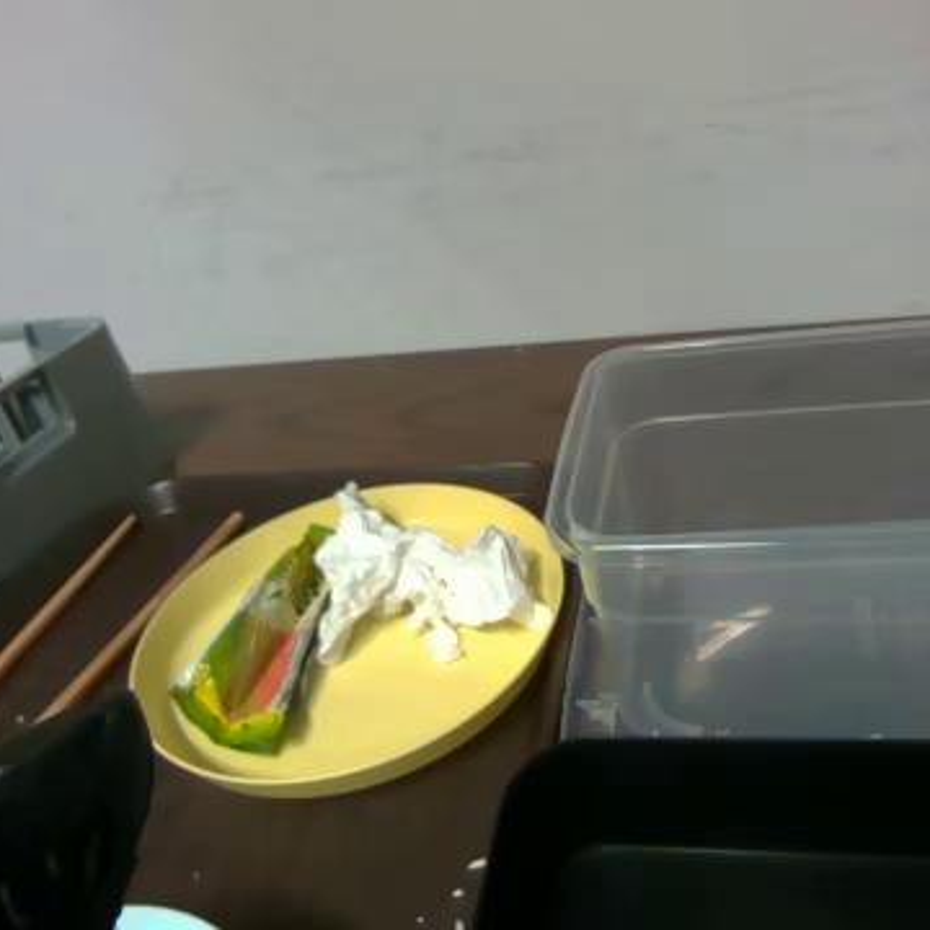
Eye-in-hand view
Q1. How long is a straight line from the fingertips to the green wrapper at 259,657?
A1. About 28.2 centimeters.

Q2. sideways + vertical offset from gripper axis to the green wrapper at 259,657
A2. Left 12.3 centimeters; down 14.6 centimeters.

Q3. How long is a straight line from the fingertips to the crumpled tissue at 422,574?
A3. About 27.0 centimeters.

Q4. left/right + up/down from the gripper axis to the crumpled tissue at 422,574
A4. Left 5.8 centimeters; down 12.2 centimeters.

